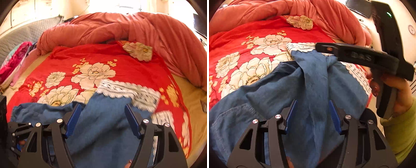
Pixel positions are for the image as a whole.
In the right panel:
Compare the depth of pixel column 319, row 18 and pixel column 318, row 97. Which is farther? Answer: pixel column 319, row 18
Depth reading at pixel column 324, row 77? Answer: It's 0.172 m away.
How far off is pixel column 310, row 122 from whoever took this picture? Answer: Maybe 0.123 m.
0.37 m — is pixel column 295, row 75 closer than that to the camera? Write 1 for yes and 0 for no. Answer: 1
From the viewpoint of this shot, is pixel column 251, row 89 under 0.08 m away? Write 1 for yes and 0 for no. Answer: 0
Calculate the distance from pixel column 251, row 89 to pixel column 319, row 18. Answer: Approximately 0.582 m.
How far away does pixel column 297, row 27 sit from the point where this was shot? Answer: 0.371 m from the camera.
